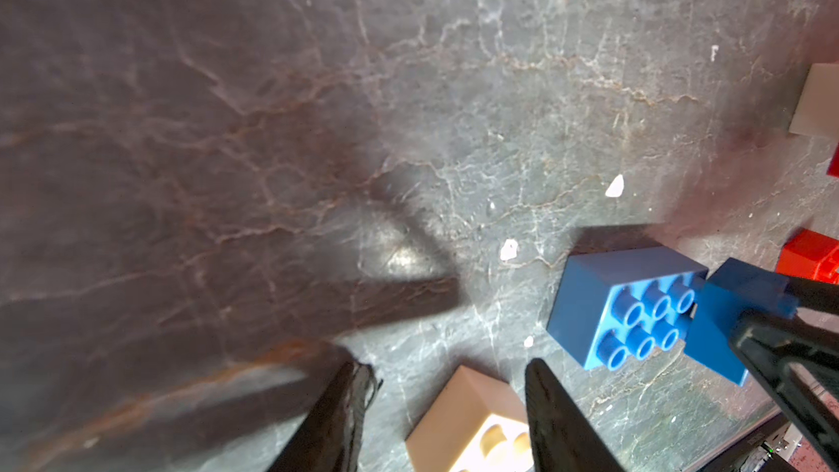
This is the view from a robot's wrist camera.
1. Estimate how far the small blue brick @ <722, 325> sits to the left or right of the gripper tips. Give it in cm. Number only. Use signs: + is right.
10.2
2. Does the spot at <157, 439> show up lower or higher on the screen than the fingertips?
lower
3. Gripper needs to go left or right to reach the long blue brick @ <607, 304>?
right
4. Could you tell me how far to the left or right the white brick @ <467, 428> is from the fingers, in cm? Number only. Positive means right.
0.7
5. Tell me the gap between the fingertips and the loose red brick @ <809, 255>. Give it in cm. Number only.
27.0
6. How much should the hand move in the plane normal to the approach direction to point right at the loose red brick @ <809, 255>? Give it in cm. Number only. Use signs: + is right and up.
[23.8, -5.0]
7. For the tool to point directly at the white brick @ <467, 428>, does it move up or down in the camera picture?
down
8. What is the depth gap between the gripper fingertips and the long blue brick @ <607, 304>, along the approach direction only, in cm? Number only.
2.0
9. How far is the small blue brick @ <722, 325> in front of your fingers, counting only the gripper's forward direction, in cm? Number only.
2.8
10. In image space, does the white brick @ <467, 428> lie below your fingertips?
yes
